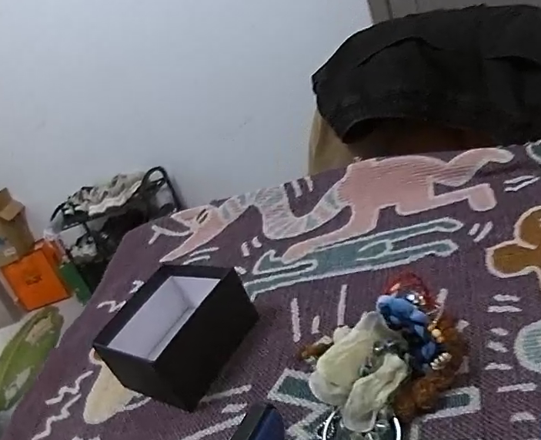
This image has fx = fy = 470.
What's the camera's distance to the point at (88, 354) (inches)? 19.7
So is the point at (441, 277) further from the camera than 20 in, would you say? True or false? false
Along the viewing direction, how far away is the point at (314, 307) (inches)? 16.4
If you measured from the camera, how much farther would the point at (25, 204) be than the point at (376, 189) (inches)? 73.6
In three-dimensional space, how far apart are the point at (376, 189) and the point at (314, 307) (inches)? 7.6
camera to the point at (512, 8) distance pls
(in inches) 26.2
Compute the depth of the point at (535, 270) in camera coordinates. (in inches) 13.6
